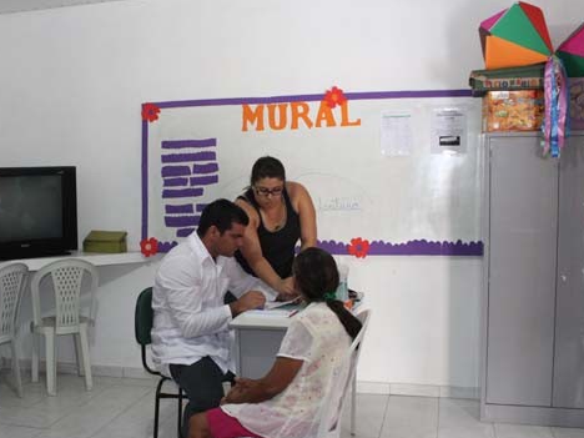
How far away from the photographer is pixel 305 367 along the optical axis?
102 inches

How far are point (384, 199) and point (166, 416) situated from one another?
188 cm

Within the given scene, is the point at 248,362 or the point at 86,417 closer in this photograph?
the point at 248,362

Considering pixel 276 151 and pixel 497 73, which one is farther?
pixel 276 151

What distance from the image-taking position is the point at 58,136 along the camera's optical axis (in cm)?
521

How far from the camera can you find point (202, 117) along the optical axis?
4.92 meters

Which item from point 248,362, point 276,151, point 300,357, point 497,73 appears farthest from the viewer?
point 276,151

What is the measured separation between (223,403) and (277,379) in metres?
0.33

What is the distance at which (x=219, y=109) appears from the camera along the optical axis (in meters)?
4.88

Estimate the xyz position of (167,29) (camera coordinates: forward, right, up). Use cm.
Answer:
(495, -83, 127)

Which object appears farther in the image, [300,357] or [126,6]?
[126,6]

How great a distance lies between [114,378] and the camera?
5.12m

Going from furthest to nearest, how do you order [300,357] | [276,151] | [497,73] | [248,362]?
1. [276,151]
2. [497,73]
3. [248,362]
4. [300,357]

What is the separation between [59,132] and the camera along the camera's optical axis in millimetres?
5208

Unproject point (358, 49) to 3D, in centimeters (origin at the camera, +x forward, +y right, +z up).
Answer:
(466, 42, 106)

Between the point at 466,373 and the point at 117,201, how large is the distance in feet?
8.54

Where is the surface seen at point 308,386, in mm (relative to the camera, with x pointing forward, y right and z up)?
(2615, 60, -597)

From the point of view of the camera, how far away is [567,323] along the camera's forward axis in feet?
13.3

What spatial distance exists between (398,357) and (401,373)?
0.35 ft

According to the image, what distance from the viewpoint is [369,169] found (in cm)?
468

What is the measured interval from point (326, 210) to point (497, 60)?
1383 mm

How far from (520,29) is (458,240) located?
4.23ft

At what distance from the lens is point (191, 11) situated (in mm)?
4901
